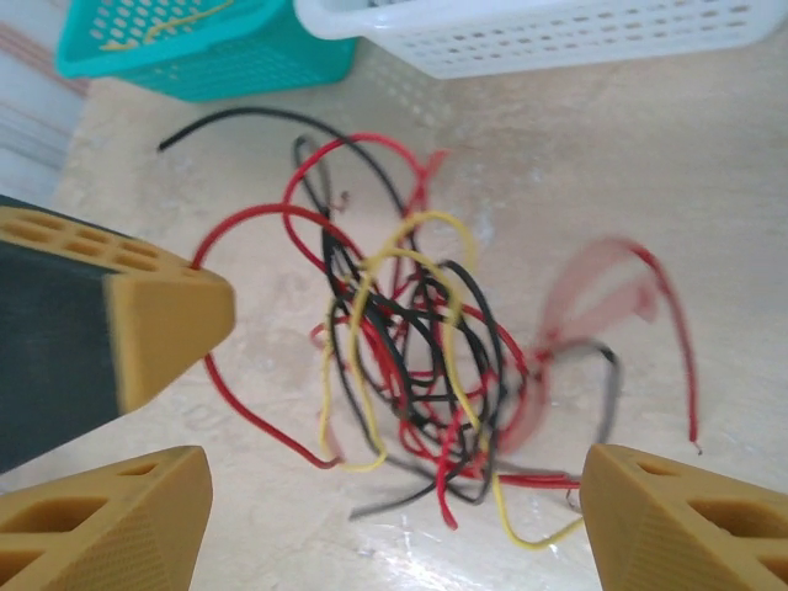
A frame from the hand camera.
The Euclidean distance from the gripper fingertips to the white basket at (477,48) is 24.6 cm.
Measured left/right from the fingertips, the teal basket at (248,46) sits 9.7 cm left.
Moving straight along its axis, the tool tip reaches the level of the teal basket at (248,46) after 28.3 cm.
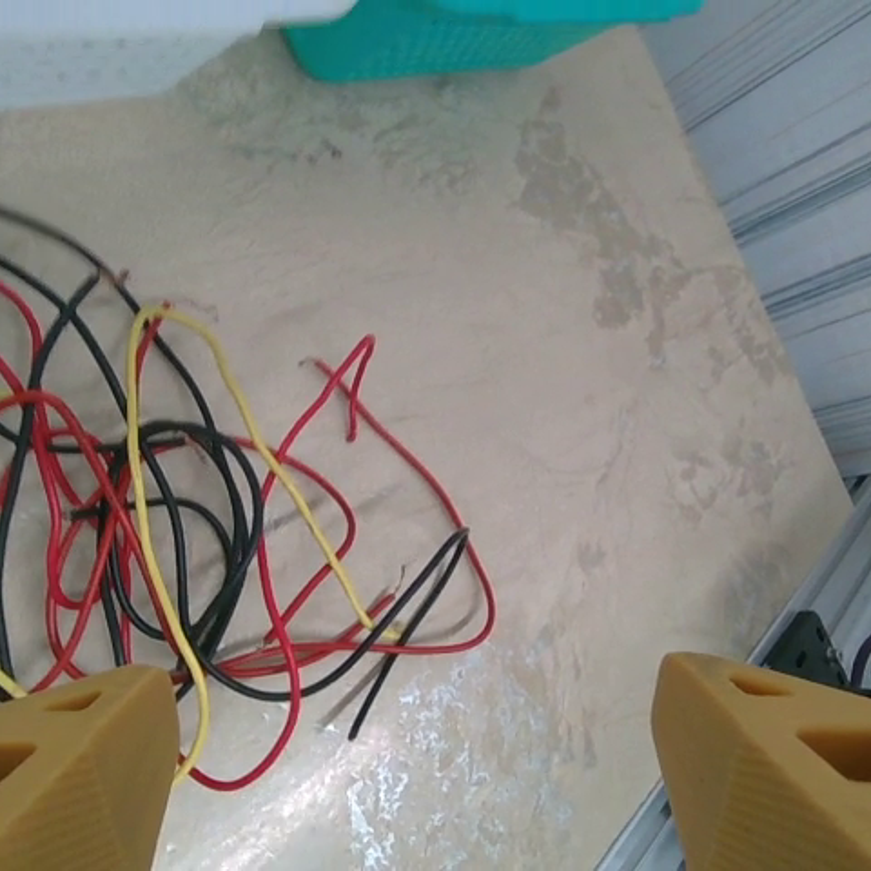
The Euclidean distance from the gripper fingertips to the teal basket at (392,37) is 29.7 cm.
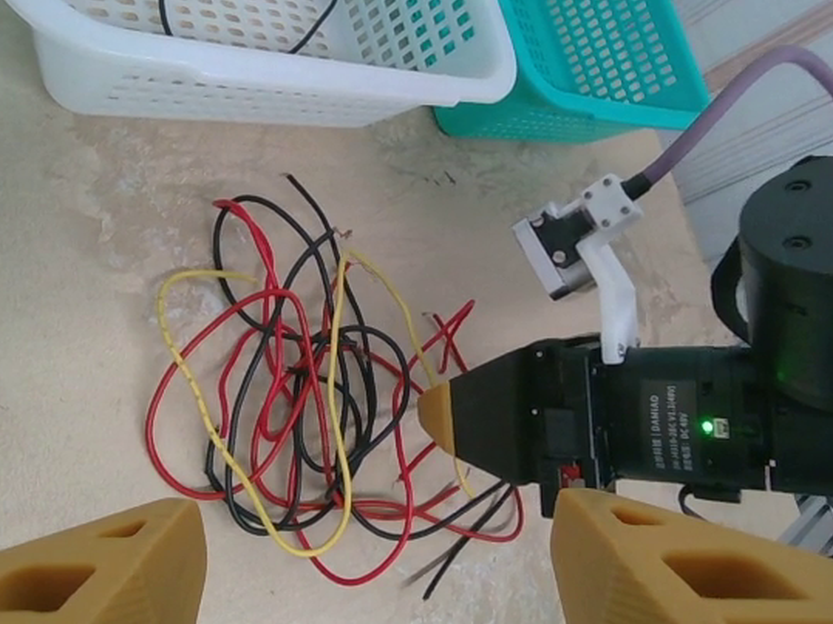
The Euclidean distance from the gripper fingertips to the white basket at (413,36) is 34.6 cm.
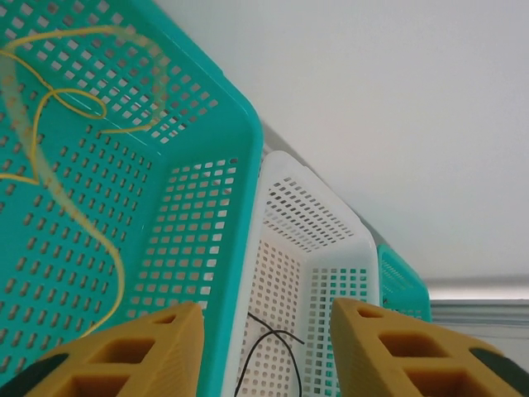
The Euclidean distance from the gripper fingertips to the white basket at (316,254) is 40.2 cm.
